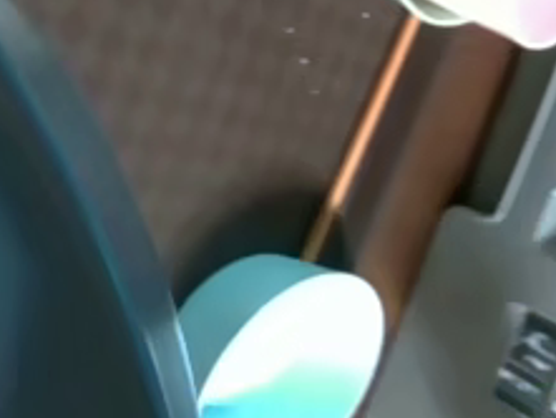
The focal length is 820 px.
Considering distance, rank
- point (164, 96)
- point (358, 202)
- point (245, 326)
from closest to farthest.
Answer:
point (164, 96) → point (245, 326) → point (358, 202)

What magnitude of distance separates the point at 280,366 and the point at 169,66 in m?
0.184

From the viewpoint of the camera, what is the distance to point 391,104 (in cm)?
42.0

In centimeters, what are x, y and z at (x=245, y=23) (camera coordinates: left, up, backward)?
(1.4, 7.6, -33.7)

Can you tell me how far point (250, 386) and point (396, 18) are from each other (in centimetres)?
20.0

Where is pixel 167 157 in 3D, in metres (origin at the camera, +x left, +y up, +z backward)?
(0.047, 0.021, -0.336)

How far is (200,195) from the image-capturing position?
0.357 metres

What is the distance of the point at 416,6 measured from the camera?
1.127 feet

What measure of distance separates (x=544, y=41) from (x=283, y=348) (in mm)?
195

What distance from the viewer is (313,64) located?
1.224ft

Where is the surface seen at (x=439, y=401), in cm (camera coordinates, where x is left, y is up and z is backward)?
(-9.4, -11.5, -50.5)

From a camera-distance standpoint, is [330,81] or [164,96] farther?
[330,81]

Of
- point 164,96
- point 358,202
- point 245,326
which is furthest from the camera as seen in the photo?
point 358,202

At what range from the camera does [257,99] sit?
0.359 metres

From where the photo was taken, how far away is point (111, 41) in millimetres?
296

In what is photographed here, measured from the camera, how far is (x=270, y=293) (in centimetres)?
35.8

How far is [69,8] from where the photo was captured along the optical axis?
0.279 metres

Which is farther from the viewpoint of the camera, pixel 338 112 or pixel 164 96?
pixel 338 112

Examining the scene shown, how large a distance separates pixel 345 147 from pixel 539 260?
0.136 metres

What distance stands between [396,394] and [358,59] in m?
0.230

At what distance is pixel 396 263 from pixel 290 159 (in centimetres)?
13.0

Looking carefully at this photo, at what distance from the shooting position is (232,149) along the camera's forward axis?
0.361 meters

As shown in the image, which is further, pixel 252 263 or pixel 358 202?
pixel 358 202
